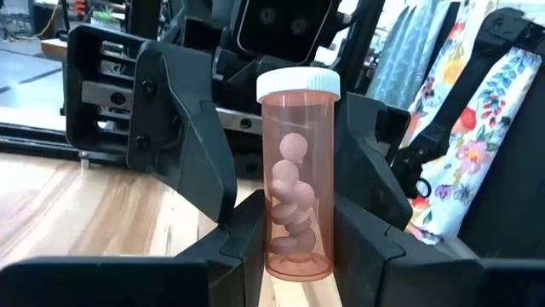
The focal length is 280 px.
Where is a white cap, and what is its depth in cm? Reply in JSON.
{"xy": [292, 78], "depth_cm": 8.7}
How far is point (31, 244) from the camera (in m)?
0.304
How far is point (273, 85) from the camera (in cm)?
8.9
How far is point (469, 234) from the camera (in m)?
2.065
